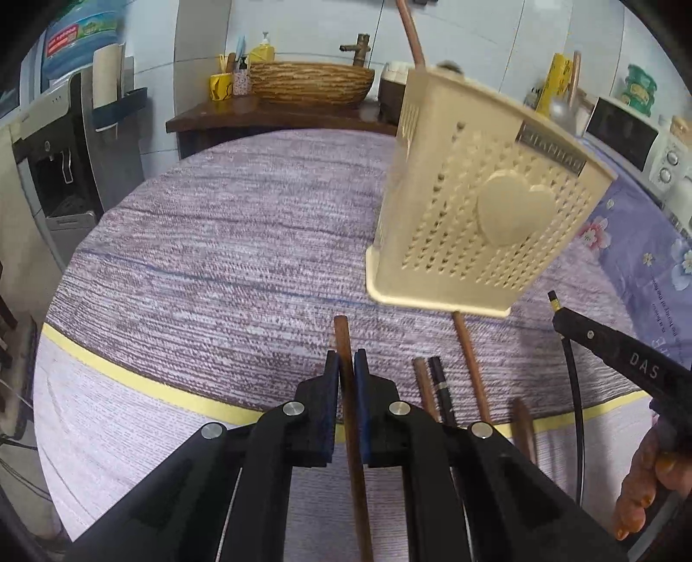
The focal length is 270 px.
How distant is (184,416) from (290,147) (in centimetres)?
38.8

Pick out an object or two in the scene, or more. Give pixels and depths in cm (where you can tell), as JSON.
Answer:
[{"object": "microwave", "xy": [635, 137]}, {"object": "cream perforated utensil basket", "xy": [479, 217], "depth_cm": 13.1}, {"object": "purple woven cloth", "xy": [224, 260], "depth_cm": 19.4}, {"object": "water dispenser", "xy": [56, 142]}, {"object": "brown wooden chopstick", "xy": [342, 335], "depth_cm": 13.6}, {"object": "wicker bowl", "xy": [310, 82], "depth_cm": 51.9}]

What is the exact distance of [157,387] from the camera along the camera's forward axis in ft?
0.406

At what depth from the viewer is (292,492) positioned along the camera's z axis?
4.11 inches

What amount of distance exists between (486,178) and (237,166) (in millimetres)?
309

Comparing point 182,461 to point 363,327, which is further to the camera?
point 363,327

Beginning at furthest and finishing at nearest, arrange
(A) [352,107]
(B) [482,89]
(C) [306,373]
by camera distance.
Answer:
1. (A) [352,107]
2. (C) [306,373]
3. (B) [482,89]

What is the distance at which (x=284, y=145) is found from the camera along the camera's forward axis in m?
0.369

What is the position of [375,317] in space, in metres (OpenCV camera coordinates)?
(0.020, 0.019, 0.185)

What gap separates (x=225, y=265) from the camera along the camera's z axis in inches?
7.56

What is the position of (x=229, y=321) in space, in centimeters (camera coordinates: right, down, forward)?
(-7.8, 2.1, 16.3)

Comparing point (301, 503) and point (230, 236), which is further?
point (230, 236)

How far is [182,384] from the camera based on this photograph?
12.9 centimetres

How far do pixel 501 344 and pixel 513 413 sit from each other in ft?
0.194

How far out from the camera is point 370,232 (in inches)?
9.78

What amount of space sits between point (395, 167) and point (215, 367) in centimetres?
16.5

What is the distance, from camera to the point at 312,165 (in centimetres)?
32.9

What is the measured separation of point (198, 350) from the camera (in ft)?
0.479
